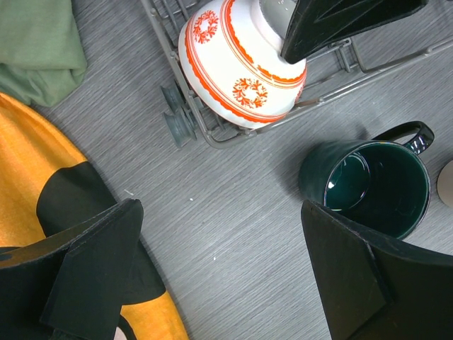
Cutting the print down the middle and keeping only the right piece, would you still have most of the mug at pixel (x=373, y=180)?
Yes
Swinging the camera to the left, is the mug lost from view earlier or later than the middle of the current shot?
Earlier
